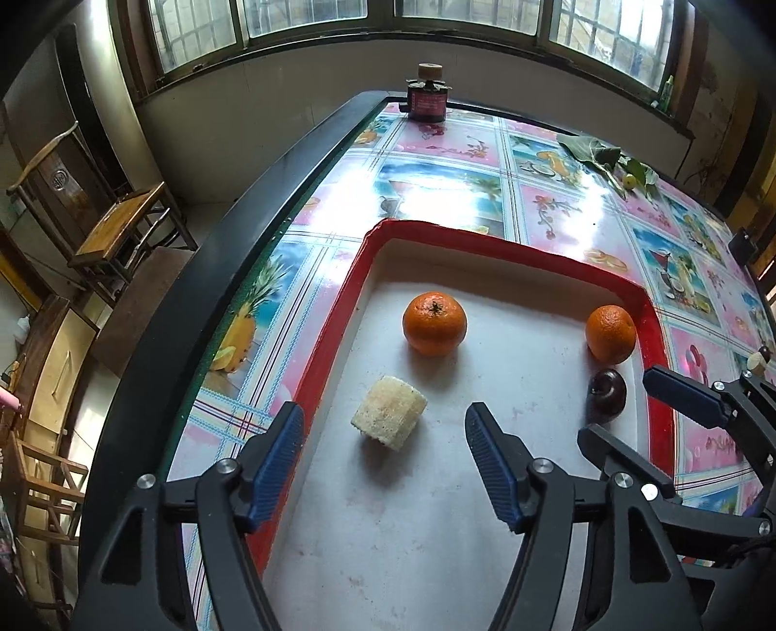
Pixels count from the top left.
Query: Would sliding the plum rightward in the image start closing the horizontal gap to the chunk?
Result: no
Query: For someone facing the lens head-on, which arm, left or right, could reach the plum without crossing their body?
Result: left
Query: Imagine walking toward the camera from a point far beyond both objects along its line of sight. Which would you reach first, the chunk or the dark jar?
Result: the dark jar
